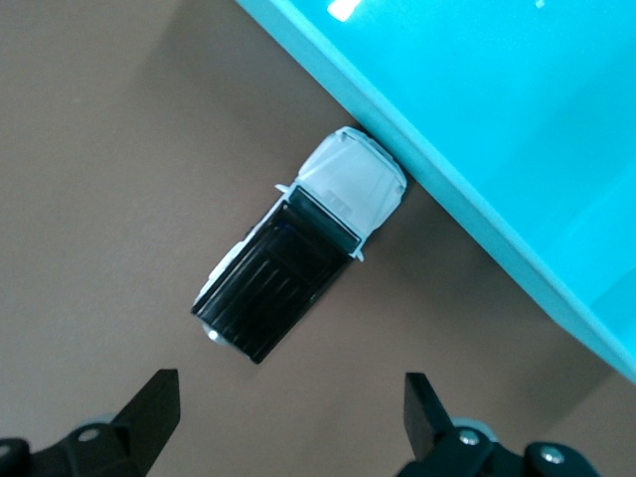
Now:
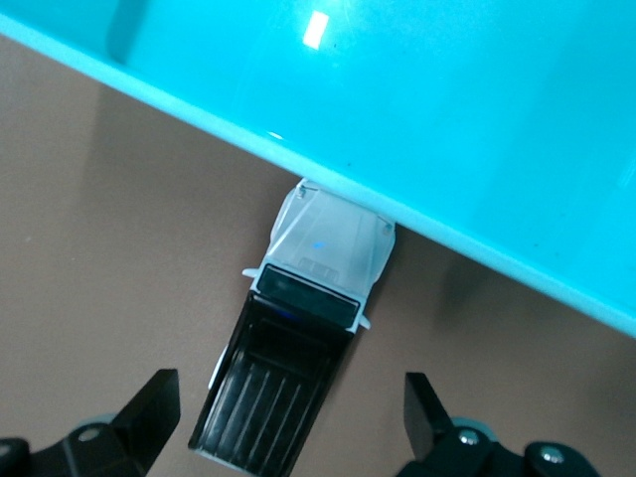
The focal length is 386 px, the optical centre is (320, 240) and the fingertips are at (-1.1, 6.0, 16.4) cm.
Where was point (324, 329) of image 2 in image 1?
[332, 248]
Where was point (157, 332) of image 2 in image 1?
[170, 219]
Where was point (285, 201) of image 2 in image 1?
[324, 141]
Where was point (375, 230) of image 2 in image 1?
[390, 186]
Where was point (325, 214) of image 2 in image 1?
[356, 160]
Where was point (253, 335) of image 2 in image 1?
[275, 236]
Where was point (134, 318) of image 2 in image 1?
[153, 201]
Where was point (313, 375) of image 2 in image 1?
[312, 281]
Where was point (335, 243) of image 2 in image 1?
[356, 187]
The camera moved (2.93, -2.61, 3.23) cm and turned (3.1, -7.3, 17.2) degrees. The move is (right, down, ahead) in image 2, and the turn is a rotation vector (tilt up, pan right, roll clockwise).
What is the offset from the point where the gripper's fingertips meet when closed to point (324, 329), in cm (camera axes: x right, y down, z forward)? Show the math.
In image 1: (332, 248)
Lens distortion: small
Corrected for the turn = (332, 248) rotated by (-3.1, 7.3, -17.2) degrees = (386, 258)
Disparity in y = 258 - 329 = -71 px
Pixels from centre = 258 - 240 = 18 px
Depth = (focal length × move down - pixels from centre × move ahead) / disparity = (386 × (-2.61) - 18 × 3.23) / (-71) = (-1007.46 - 58.14) / (-71) = -1065.6 / (-71) = 15.0 cm
Right of the camera = (x - centre x) × depth / focal length = (324 - 320) × 15.0 / 386 = 0.2 cm
Down from the camera = (y - centre y) × depth / focal length = (329 - 240) × 15.0 / 386 = 3.5 cm
Offset = (right, down, depth) - fingertips = (0.2, 3.5, 15.0) - (-1.1, 6.0, 16.4) = (1.3, -2.5, -1.4) cm
Would closing now pinch that exact spot? no
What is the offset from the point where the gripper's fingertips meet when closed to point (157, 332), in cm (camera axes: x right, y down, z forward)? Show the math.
In image 1: (170, 219)
Lens distortion: small
Corrected for the turn = (170, 219) rotated by (-3.1, 7.3, -17.2) degrees = (227, 276)
Disparity in x = 227 - 157 = 70 px
Pixels from centre = 227 - 320 = -93 px
Depth = (focal length × move right - pixels from centre × move ahead) / disparity = (386 × 2.93 - (-93) × 3.23) / 70 = (1130.98 - (-300.39)) / 70 = 1431.37 / 70 = 20.4 cm
Right of the camera = (x - centre x) × depth / focal length = (157 - 320) × 20.4 / 386 = -8.6 cm
Down from the camera = (y - centre y) × depth / focal length = (332 - 240) × 20.4 / 386 = 4.9 cm
Offset = (right, down, depth) - fingertips = (-8.6, 4.9, 20.4) - (-1.1, 6.0, 16.4) = (-7.5, -1.1, 4.0) cm
Would closing now pinch that exact spot? no
